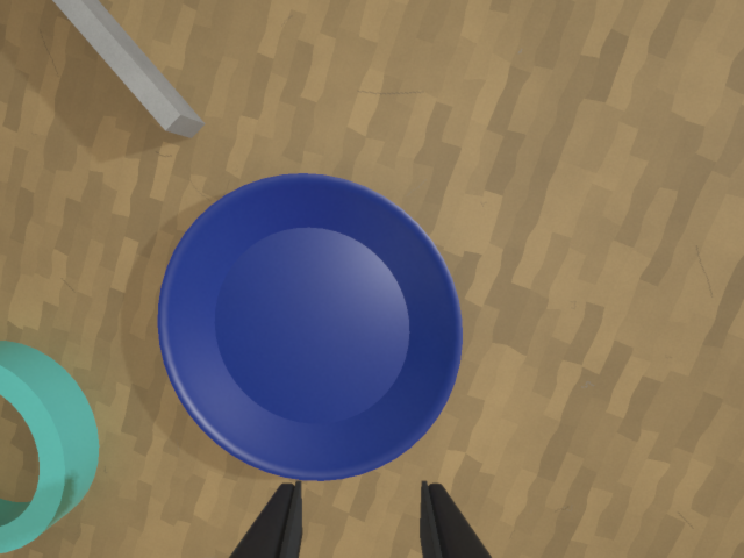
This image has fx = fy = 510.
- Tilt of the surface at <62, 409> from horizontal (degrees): 90
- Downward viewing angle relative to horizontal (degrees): 79
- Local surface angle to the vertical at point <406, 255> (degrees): 65
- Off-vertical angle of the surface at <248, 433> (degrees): 65
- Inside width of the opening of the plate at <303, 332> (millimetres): 134
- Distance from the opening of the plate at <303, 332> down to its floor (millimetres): 10
